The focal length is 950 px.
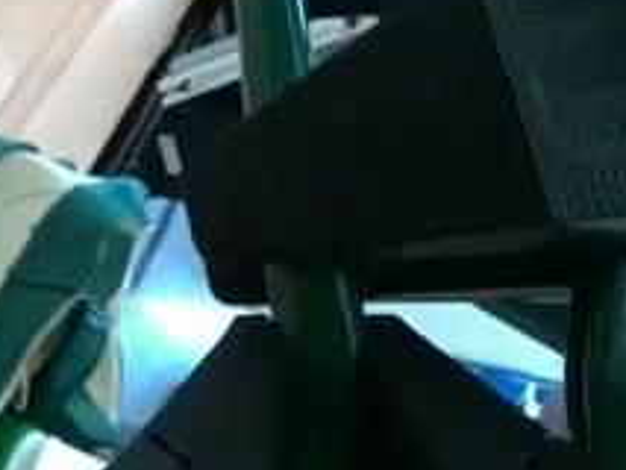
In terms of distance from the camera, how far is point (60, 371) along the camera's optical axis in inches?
11.48

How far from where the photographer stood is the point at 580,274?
0.112 meters

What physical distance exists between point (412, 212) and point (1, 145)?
0.596 feet

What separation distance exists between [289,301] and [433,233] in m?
0.017

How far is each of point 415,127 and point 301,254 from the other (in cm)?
1.9

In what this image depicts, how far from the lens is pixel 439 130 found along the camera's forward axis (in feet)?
0.344

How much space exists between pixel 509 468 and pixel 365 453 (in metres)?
0.024

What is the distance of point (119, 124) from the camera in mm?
555

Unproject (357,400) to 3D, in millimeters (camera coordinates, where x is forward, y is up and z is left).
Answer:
(94, -16, -4)

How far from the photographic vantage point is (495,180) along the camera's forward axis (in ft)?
0.340

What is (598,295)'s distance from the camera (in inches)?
4.35

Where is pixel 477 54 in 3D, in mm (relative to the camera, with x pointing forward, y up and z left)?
(106, 20, -18)

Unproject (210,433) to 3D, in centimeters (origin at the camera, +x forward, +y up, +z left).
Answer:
(7.5, -1.6, 0.8)

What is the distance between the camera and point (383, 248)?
104mm

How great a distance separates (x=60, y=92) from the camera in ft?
1.572

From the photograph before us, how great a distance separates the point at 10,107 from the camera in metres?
0.436
